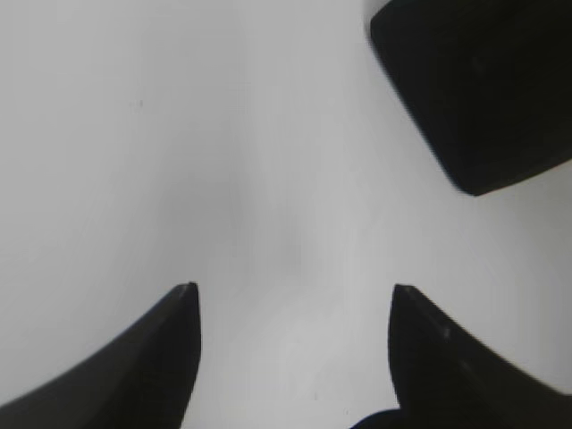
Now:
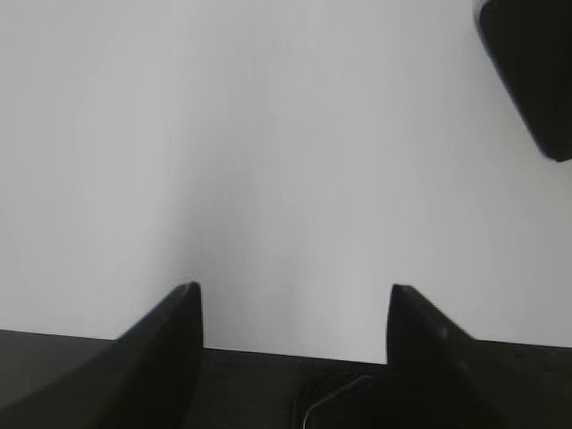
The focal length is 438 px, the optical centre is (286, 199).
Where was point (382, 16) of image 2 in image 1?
[254, 37]
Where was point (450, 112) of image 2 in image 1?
[347, 151]
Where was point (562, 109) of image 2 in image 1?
[467, 152]
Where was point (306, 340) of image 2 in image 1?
out of view
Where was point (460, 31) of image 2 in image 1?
[350, 45]
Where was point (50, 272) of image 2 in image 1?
out of view
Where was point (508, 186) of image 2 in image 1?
[419, 231]
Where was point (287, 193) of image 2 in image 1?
[167, 280]
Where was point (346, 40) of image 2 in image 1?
[213, 75]
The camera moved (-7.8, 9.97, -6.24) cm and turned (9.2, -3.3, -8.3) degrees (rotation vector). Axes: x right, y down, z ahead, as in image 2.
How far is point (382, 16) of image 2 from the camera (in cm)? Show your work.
In image 1: (254, 37)
Lens distortion: small
With the camera's turn undone = (254, 37) rotated by (-9.2, 3.3, 8.3) degrees = (298, 112)
Parallax in y = 112 - 16 = 96 px
Pixels from centre = 112 - 199 = -87 px
Depth = (focal length * move down - pixels from centre * move ahead) / parallax = (438 * 9.97 - (-87) * (-6.24)) / 96 = (4366.86 - 542.88) / 96 = 3823.98 / 96 = 39.8 cm
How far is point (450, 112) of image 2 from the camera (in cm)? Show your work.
In image 1: (347, 151)
Lens distortion: small
With the camera's turn undone = (347, 151) rotated by (-9.2, 3.3, 8.3) degrees = (374, 232)
Parallax in y = 232 - 112 = 120 px
Pixels from centre = 232 - 199 = 33 px
Depth = (focal length * move down - pixels from centre * move ahead) / parallax = (438 * 9.97 - 33 * (-6.24)) / 120 = (4366.86 - (-205.92)) / 120 = 4572.78 / 120 = 38.1 cm
